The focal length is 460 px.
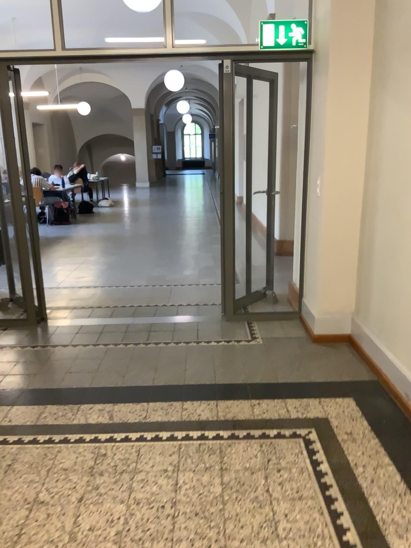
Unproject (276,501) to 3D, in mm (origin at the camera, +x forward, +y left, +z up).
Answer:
(1931, -302, -982)

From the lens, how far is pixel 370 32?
2.99 m

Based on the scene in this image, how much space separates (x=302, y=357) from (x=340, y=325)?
1.62ft

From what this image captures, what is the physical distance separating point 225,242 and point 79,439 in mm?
2025

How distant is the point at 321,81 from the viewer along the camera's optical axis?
3.20 metres

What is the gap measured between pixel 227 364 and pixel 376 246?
1285 millimetres

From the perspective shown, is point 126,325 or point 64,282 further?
point 64,282

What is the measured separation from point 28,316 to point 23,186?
1.16 m

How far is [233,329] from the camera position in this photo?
3.78 metres

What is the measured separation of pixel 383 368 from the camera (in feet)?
9.42

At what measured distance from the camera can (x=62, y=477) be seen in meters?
2.10

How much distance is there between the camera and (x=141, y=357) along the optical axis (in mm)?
3301

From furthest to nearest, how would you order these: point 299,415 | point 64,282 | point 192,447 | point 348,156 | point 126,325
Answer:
point 64,282
point 126,325
point 348,156
point 299,415
point 192,447

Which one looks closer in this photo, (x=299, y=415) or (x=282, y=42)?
(x=299, y=415)

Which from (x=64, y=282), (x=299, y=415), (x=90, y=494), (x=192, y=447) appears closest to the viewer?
(x=90, y=494)

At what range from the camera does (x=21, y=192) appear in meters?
3.91

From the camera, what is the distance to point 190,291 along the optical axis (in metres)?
4.73

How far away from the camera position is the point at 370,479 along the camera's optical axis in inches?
80.4

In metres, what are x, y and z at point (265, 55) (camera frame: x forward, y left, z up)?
(3.46, -0.46, 1.60)

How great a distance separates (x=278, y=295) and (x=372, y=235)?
1.52m

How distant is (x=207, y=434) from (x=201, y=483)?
1.19ft

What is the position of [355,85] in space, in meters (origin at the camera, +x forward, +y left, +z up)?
(3.09, -1.02, 1.23)

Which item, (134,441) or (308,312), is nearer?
(134,441)
